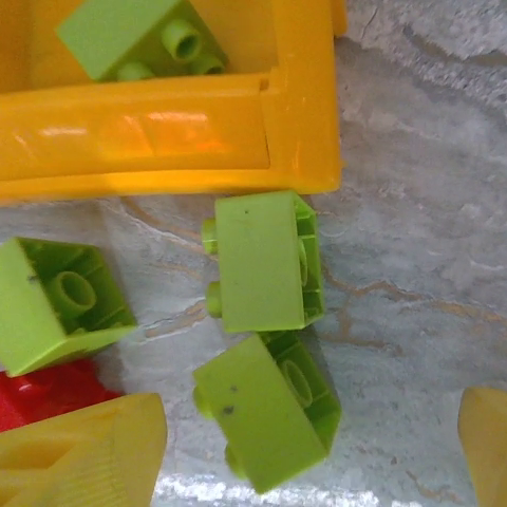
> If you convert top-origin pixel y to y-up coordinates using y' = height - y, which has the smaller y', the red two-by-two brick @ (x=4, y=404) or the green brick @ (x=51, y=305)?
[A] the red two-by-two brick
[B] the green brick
A
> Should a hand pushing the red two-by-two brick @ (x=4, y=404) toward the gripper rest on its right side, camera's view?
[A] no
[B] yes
A
